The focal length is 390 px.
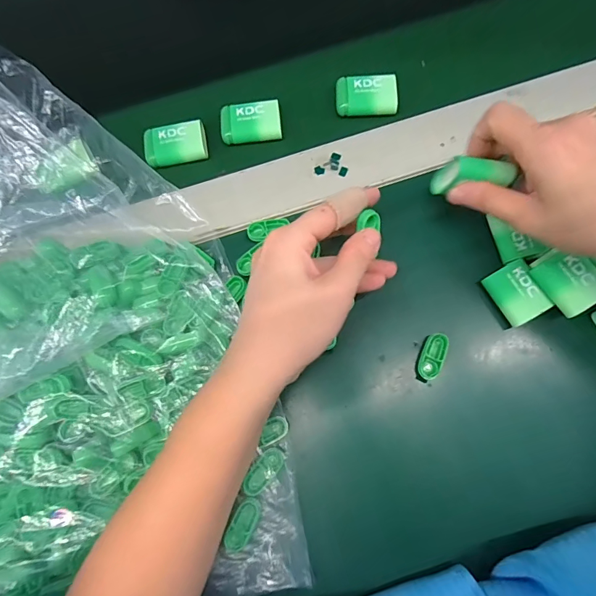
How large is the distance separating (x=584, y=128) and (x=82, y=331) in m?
0.305

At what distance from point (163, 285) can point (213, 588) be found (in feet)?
0.679

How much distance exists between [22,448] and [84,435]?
3.3cm

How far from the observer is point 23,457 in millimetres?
236

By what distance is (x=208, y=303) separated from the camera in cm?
26.0

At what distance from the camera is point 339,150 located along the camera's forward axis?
1.069 feet

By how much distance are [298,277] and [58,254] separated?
7.78 inches

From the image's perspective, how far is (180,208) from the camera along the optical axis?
0.303m

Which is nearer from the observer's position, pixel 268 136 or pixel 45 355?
pixel 45 355

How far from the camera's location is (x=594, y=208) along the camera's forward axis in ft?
0.676

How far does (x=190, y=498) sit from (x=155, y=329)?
13.1 centimetres

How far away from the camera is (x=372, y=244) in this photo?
23.4cm

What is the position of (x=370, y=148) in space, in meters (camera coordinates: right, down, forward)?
(0.061, -0.125, 0.326)

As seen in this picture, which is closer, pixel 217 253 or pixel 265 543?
pixel 265 543

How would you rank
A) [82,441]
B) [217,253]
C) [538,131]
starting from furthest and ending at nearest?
[217,253] > [82,441] > [538,131]

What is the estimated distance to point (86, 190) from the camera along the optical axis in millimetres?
264

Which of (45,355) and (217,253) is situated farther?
(217,253)

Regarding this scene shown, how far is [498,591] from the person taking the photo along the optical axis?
0.220 meters

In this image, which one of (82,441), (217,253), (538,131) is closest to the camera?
(538,131)

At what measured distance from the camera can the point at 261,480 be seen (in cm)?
26.0

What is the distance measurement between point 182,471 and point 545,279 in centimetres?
26.4

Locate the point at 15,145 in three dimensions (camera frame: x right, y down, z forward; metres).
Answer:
(-0.174, -0.093, 0.245)

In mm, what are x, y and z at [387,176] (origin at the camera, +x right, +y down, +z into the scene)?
(74, -100, 319)
